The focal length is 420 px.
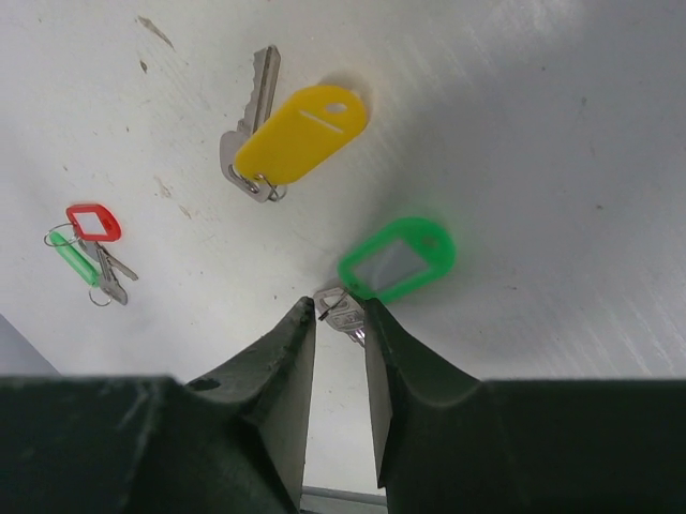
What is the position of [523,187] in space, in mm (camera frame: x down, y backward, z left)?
(-17, -100, -43)

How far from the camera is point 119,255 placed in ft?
0.811

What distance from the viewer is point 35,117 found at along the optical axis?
20.7 cm

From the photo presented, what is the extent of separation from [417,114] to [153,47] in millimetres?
96

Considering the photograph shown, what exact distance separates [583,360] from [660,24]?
0.085 metres

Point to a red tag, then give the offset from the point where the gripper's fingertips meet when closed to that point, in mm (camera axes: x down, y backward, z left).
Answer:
[93, 222], offset (-39, -85, 141)

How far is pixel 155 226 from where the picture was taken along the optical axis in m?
0.204

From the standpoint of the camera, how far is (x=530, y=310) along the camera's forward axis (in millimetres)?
118

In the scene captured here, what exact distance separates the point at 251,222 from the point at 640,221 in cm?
12.4

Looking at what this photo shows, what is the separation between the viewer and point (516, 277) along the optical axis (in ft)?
0.377

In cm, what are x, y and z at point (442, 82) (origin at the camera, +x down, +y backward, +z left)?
(-4.1, -9.7, -2.3)

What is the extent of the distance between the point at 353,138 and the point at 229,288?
113 mm

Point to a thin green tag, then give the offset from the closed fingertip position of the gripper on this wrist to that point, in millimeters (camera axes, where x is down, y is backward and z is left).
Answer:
(76, 262), offset (-16, -138, 185)

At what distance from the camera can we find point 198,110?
144 mm

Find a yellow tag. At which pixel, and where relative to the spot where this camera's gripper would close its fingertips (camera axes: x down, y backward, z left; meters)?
(299,133), offset (-0.052, 0.036, 0.011)

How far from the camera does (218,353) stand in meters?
0.249

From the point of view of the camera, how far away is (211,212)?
0.173 meters

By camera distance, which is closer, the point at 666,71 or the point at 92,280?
the point at 666,71

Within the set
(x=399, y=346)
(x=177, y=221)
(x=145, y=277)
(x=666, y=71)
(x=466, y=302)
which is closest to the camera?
(x=666, y=71)

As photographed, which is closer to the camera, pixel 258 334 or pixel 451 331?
pixel 451 331

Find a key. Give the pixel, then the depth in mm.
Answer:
(345, 313), 161 mm
